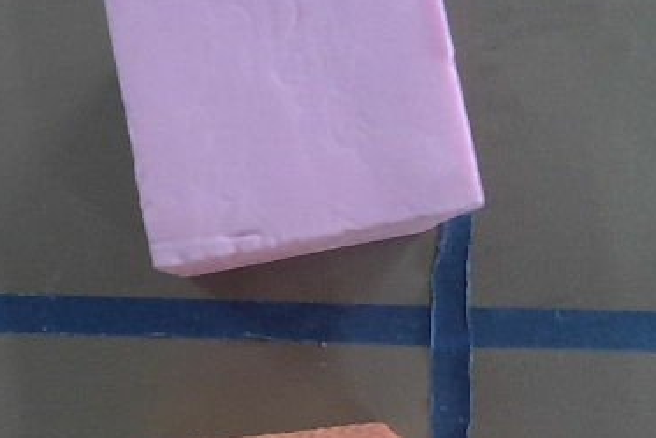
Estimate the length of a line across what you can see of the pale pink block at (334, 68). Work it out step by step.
Physical size ≈ 5.9 cm
Opposite edges: (126, 110), (450, 46)
Size in the image = √((450 − 126)² + (110 − 46)²) = 330 px
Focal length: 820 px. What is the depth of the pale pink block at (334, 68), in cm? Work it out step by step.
Depth = focal length × physical size / size in the image = 820 × 5.9 / 330 = 14.7 cm
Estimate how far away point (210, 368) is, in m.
0.201
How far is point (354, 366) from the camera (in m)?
0.200
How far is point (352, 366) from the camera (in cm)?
20.0
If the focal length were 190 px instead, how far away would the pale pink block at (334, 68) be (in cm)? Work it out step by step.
Depth = focal length × physical size / size in the image = 190 × 5.9 / 330 = 3.4 cm
